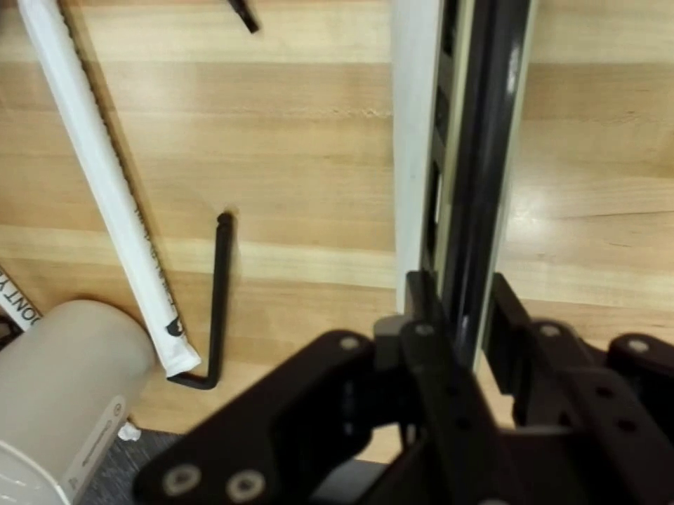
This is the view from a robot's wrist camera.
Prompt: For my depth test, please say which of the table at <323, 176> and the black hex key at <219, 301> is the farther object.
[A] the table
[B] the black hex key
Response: B

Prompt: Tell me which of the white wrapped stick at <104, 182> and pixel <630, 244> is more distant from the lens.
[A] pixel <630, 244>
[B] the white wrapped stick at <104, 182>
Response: B

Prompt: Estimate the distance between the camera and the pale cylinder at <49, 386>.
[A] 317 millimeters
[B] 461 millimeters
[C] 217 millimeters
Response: A

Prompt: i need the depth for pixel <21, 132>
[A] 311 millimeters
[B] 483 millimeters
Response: A

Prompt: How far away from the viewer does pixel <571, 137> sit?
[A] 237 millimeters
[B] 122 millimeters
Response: A

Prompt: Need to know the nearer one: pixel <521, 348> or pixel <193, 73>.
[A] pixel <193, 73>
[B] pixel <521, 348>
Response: B

